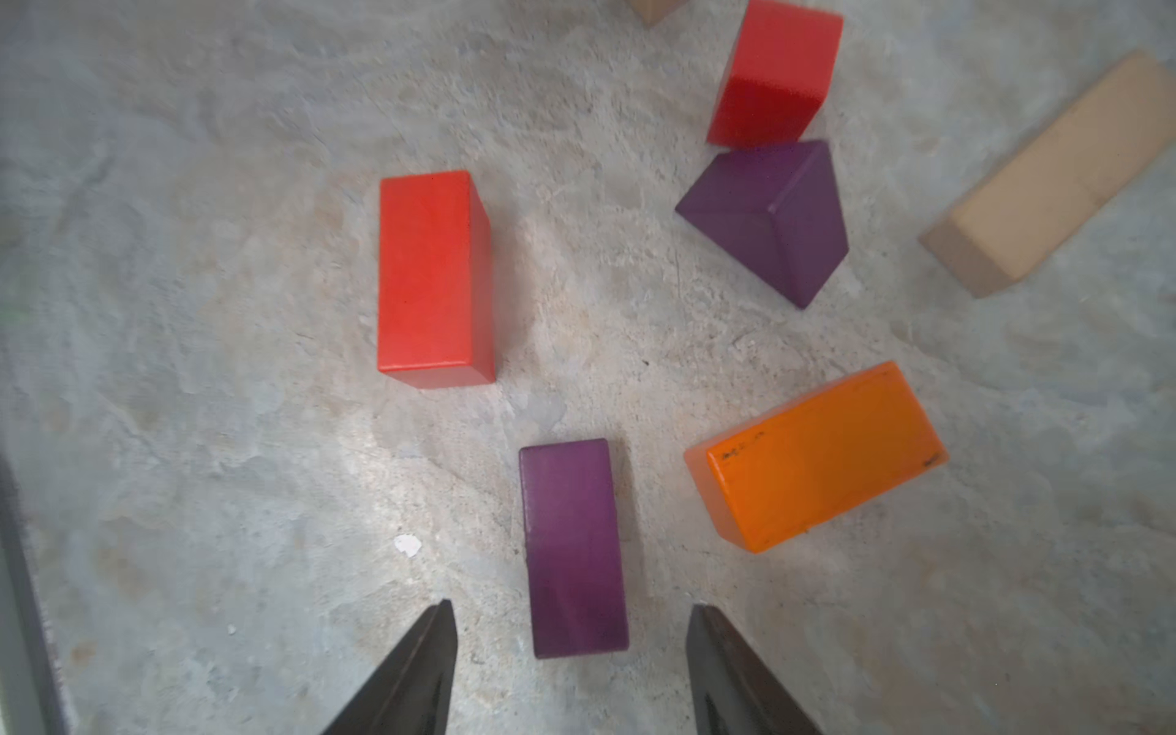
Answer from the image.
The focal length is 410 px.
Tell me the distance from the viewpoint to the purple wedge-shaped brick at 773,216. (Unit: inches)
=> Around 4.9 inches.
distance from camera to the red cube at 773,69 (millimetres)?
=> Around 131 millimetres.
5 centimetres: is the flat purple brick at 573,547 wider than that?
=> No.
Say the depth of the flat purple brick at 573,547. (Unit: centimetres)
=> Around 12.6 centimetres.
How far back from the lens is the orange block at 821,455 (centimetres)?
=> Around 11.2 centimetres.
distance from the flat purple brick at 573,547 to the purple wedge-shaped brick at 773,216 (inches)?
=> Around 4.4 inches.
